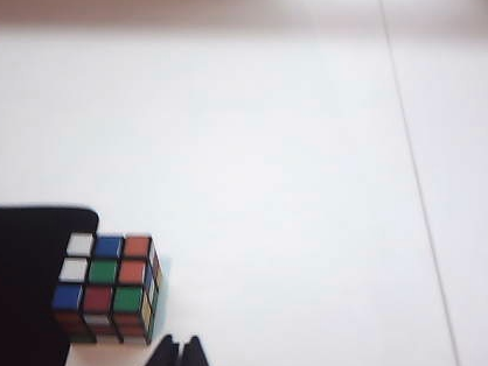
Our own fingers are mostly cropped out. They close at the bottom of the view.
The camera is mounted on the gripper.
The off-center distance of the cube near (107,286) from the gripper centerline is 7.4 cm to the left.
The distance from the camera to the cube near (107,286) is 33.8 cm.
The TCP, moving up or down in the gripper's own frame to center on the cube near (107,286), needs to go 16.7 cm down.
